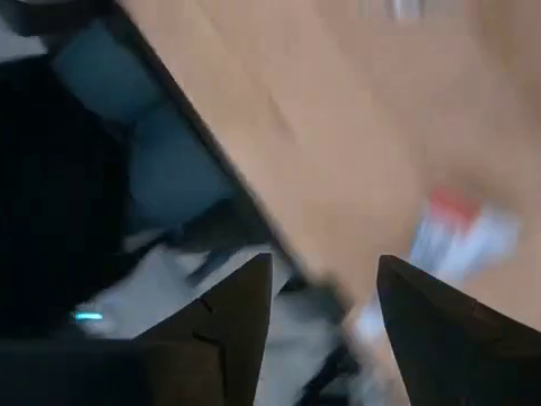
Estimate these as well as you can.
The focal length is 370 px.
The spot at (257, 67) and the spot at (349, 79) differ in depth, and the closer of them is the spot at (349, 79).
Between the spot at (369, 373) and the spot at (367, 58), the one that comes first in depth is the spot at (367, 58).
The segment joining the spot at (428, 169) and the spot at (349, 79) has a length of 1.9 in.
